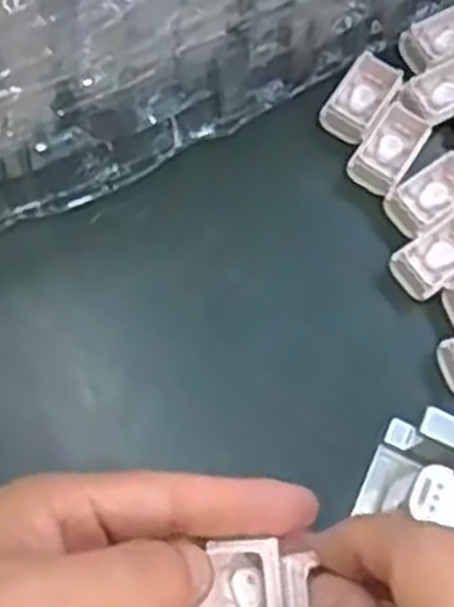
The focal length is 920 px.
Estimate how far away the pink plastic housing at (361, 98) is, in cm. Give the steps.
Endpoints: (385, 62), (335, 136)
Real span ~ 3.8 cm
Apparent span = sqrt((385 - 335)**2 + (136 - 62)**2) = 89 px
Distance from the camera = focal length * real span / apparent span = 920 * 3.8 / 89 = 39.3 cm
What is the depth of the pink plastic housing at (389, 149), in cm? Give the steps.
Endpoints: (415, 114), (363, 187)
Real span ~ 3.7 cm
Apparent span = sqrt((415 - 363)**2 + (187 - 114)**2) = 90 px
Distance from the camera = focal length * real span / apparent span = 920 * 3.7 / 90 = 37.8 cm
